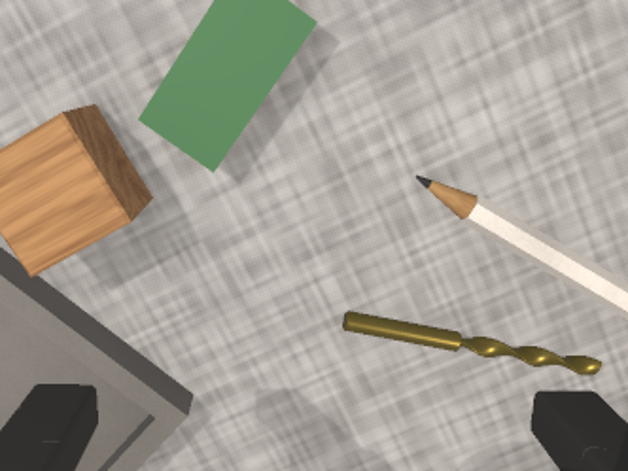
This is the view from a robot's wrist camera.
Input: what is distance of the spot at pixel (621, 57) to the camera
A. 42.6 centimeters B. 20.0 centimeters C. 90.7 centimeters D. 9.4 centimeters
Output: B
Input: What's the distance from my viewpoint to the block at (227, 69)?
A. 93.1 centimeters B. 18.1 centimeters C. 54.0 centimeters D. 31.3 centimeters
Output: B
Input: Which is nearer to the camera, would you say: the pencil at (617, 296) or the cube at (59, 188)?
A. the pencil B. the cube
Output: B
